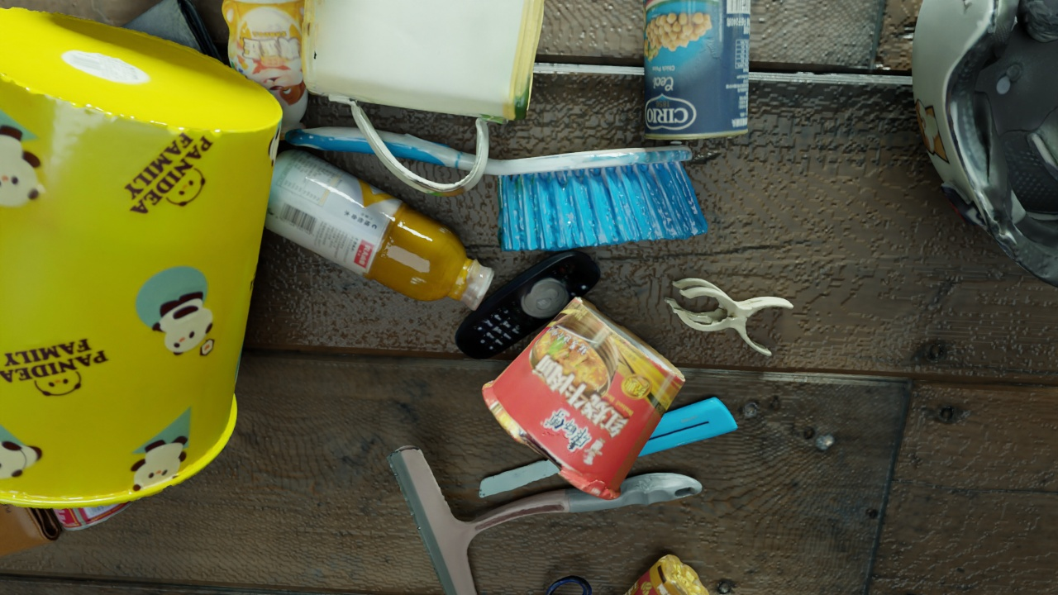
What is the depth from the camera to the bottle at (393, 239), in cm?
59.6
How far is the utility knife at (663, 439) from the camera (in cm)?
67.3
